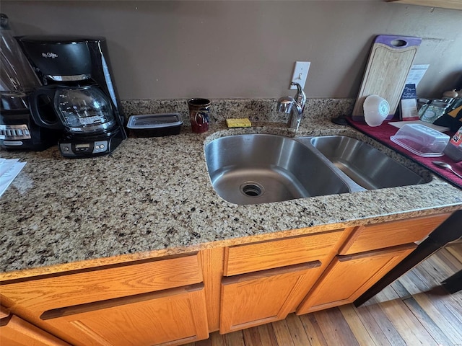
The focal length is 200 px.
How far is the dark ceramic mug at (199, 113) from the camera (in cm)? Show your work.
Edges: (199, 98), (199, 133)
Actual size ≈ 15.1 cm
Apparent size = 133 − 98 = 35 px
Depth = focal length × actual size / apparent size = 200 × 15.1 / 35 = 86.3 cm
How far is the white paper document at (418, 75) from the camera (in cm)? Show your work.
Edges: (427, 64), (415, 86)
Actual size ≈ 13.6 cm
Apparent size = √((427 − 415)² + (86 − 64)²) = 25 px
Depth = focal length × actual size / apparent size = 200 × 13.6 / 25 = 108.8 cm
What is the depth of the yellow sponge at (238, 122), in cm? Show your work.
Edges: (226, 123), (251, 122)
Actual size ≈ 12.2 cm
Apparent size = √((251 − 226)² + (123 − 122)²) = 25 px
Depth = focal length × actual size / apparent size = 200 × 12.2 / 25 = 97.6 cm
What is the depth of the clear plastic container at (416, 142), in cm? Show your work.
Edges: (391, 135), (442, 155)
Actual size ≈ 22.8 cm
Apparent size = √((442 − 391)² + (155 − 135)²) = 55 px
Depth = focal length × actual size / apparent size = 200 × 22.8 / 55 = 82.9 cm
